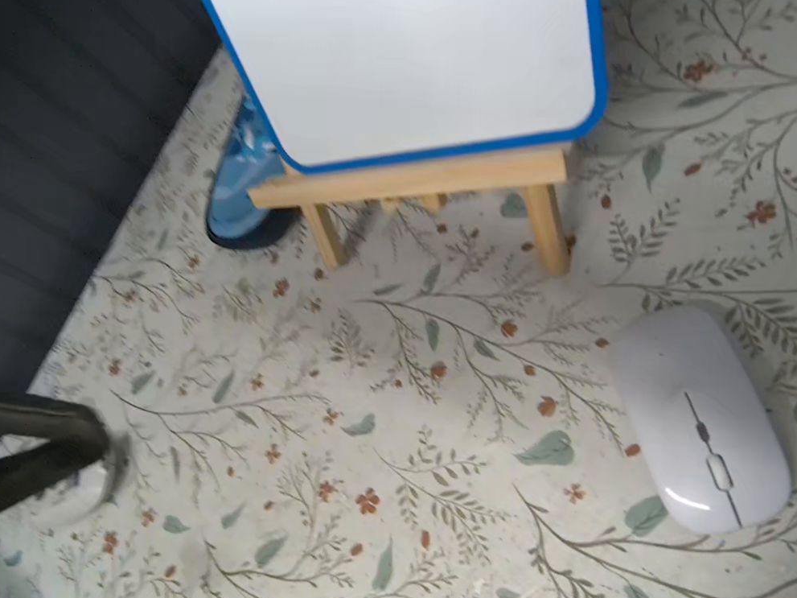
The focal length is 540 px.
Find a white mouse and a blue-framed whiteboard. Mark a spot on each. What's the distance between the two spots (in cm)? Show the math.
White mouse: pixel (716, 456), depth ≈ 26.1 cm
Blue-framed whiteboard: pixel (410, 20), depth ≈ 26.0 cm
Difference in the image plane ≈ 24.6 cm
Depth difference = 26.1 - 26.0 = 0.1 cm
Distance = √(difference in the image plane² + depth difference²) = √(24.6² + 0.1²) = 24.6 cm
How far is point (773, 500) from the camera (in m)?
0.246
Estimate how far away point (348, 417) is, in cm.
39.0
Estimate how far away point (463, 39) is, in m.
0.255
